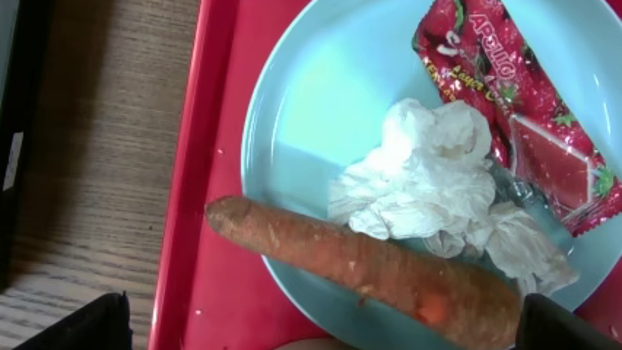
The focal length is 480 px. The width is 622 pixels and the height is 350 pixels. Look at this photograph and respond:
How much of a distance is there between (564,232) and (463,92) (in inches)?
3.78

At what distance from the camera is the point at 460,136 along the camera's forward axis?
0.548 feet

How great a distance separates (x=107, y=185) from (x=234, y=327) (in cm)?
8.7

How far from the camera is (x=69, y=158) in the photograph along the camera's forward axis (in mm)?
207

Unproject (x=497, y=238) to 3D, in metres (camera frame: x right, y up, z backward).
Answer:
(0.077, -0.026, -0.195)

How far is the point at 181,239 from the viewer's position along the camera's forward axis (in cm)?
20.7

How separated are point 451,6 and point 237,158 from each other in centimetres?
11.1

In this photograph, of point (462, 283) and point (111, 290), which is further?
point (111, 290)

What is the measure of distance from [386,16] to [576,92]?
0.10m

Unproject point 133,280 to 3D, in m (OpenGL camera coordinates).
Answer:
(-0.081, -0.048, -0.221)

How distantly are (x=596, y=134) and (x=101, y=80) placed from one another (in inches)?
8.84

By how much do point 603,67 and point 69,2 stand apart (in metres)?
0.23

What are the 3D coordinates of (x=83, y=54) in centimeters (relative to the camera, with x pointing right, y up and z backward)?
(-9.5, 5.1, -19.9)

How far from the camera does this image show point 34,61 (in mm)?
187

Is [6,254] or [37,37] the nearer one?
[37,37]

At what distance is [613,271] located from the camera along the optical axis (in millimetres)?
241

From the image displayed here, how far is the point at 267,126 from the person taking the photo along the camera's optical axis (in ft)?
0.66

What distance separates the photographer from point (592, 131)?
0.22m

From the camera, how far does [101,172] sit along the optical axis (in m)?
0.21

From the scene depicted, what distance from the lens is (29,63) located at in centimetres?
18.1

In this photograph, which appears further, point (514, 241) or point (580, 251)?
point (580, 251)
